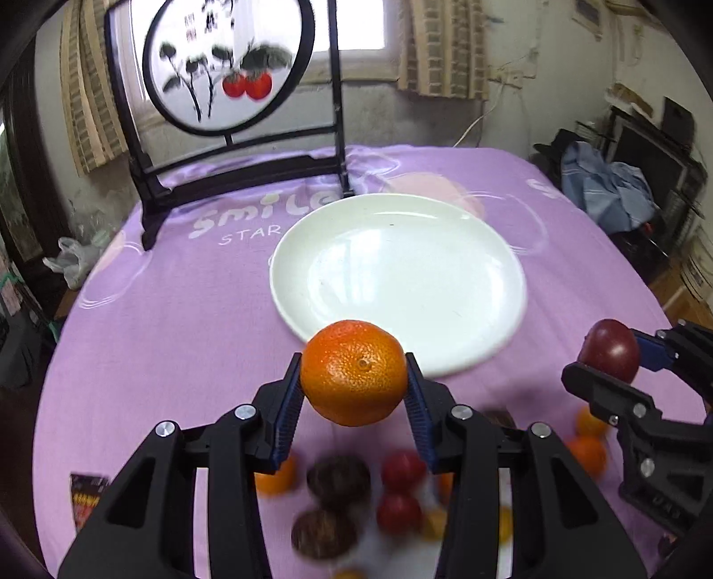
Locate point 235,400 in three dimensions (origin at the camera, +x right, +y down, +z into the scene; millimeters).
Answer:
(-98, 89, 201)

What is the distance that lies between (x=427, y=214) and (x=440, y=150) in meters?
0.268

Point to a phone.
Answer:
(85, 495)

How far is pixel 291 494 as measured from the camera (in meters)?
0.154

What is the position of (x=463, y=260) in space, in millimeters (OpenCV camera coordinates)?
(128, -38, 297)

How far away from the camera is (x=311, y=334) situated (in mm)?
213

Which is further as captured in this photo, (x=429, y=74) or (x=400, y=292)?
(x=429, y=74)

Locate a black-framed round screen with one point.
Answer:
(223,63)

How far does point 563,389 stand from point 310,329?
24.1 cm

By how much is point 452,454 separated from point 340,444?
139mm

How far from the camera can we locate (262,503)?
147 mm

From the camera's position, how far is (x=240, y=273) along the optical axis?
298mm

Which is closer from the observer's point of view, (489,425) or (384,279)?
(489,425)

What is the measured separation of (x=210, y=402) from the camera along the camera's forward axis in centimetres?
19.9

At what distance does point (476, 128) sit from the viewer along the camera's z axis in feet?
2.981

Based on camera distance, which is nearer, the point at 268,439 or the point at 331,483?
the point at 268,439

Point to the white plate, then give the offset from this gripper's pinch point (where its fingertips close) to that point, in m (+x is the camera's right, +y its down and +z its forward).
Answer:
(397, 272), offset (0.048, -0.057, 0.158)

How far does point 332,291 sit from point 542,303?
23.1 cm

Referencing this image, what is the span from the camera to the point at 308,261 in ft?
0.971

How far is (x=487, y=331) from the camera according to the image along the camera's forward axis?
224mm
